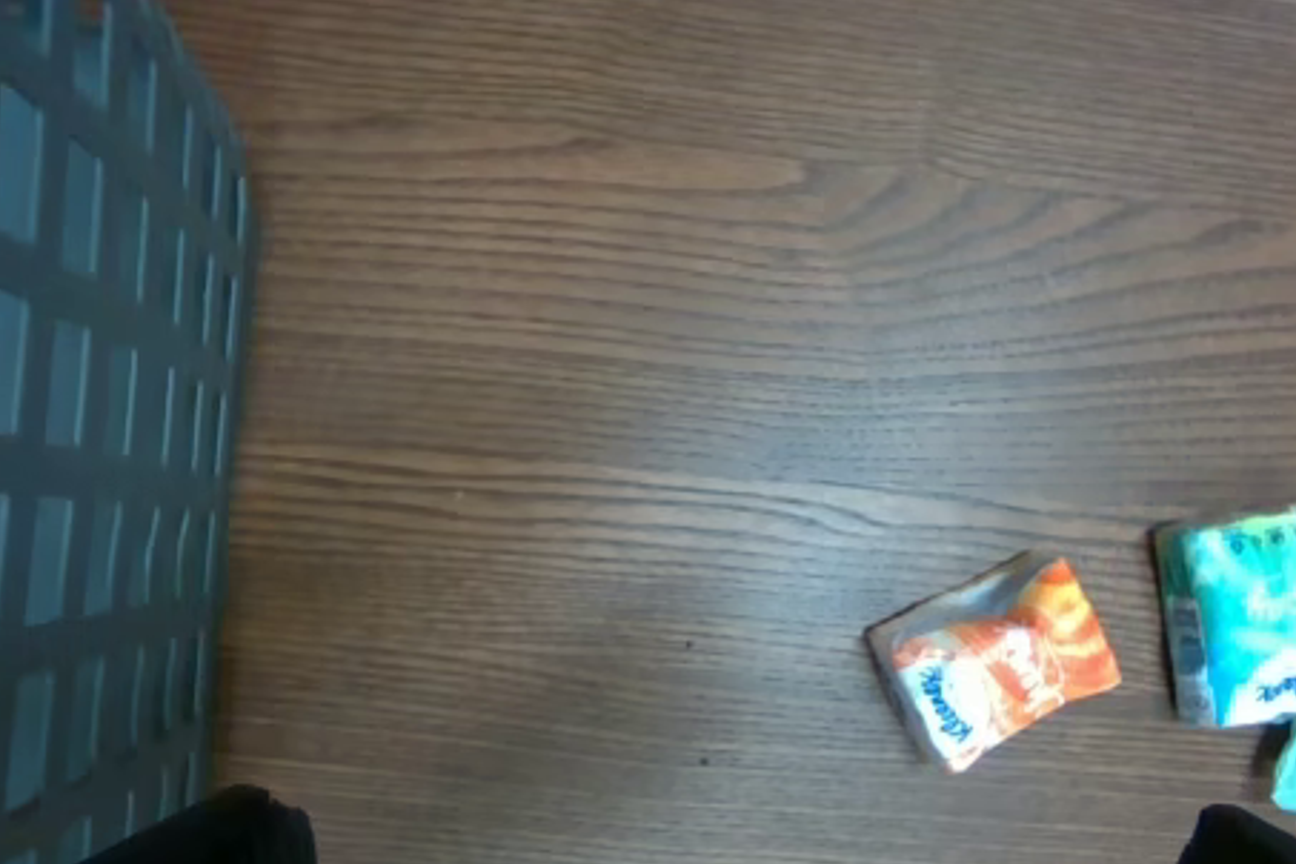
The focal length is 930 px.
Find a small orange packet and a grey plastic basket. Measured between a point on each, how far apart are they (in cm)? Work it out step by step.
Small orange packet: at (997, 650), depth ~ 31.7 cm
Grey plastic basket: at (35, 224), depth ~ 17.4 cm
Gap in the image plane ~ 24.3 cm
Depth gap = 31.7 - 17.4 = 14.3 cm
Distance = sqrt(gap in the image plane**2 + depth gap**2) = sqrt(24.3**2 + 14.3**2) = 28.2 cm
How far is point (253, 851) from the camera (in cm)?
8.9
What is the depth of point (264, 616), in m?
0.325
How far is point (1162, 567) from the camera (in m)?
0.355
